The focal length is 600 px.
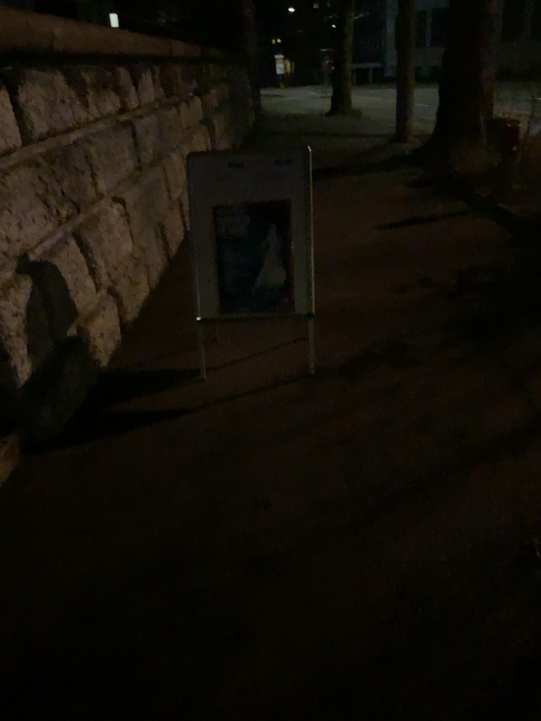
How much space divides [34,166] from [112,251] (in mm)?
1093

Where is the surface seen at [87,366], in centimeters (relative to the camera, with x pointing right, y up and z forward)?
(-97, -7, 320)

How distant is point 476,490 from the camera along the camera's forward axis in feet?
7.46

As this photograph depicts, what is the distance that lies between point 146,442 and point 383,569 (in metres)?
1.28

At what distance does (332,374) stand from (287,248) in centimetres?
73

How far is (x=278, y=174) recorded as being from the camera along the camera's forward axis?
3.13 metres

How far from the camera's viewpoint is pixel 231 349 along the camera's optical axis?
3.70 metres

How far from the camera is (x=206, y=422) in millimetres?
2908

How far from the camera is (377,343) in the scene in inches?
144

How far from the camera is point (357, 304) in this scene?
169 inches

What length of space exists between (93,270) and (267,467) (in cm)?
172

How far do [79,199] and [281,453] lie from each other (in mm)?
1880

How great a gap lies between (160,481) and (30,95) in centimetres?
201

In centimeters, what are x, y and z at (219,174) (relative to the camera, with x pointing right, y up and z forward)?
(-26, 93, 315)

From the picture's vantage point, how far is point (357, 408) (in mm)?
2951

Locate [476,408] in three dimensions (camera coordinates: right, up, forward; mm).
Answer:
(982, -265, 2855)

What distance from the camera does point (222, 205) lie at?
3.15 m

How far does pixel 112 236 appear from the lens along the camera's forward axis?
3.95 metres
